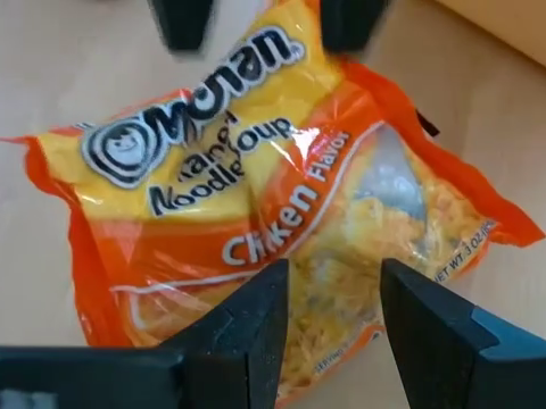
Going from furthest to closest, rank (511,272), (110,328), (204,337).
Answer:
1. (511,272)
2. (110,328)
3. (204,337)

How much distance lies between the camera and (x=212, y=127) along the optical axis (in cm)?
11.6

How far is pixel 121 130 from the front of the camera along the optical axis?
0.111 m

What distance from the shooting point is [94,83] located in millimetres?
185

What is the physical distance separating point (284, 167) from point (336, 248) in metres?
0.029

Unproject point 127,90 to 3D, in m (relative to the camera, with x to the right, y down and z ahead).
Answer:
(-0.069, -0.055, 0.182)

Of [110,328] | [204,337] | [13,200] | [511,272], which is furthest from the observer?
[13,200]

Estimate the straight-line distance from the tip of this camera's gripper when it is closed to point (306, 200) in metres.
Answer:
0.023

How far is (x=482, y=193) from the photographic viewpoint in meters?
0.122

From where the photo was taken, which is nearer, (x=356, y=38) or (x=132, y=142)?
(x=356, y=38)

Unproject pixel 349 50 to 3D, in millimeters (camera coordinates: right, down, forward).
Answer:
(16, -33, 78)

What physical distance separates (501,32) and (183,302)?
0.180m

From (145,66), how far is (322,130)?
0.372ft

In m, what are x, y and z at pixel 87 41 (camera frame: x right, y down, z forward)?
(-0.095, -0.084, 0.195)

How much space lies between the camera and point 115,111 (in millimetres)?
178

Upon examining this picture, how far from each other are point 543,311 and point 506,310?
14 millimetres

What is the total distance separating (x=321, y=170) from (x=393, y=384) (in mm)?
80

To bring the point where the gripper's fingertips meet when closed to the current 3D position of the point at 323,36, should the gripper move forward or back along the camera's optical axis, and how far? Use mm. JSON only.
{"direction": "back", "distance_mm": 33}

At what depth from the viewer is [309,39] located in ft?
0.399

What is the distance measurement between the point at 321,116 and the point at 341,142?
1.1cm

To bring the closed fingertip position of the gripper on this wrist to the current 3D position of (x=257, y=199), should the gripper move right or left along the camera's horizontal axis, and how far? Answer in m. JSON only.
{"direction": "left", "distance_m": 0.022}

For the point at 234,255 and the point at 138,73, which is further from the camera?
the point at 138,73

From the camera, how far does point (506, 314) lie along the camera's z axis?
0.428ft

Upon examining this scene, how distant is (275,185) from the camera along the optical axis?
0.111 m

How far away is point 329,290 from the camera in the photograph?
0.112m

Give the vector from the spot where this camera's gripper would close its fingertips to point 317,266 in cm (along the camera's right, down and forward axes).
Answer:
(-0.4, -0.2, 0.3)

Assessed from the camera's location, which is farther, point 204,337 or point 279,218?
point 279,218
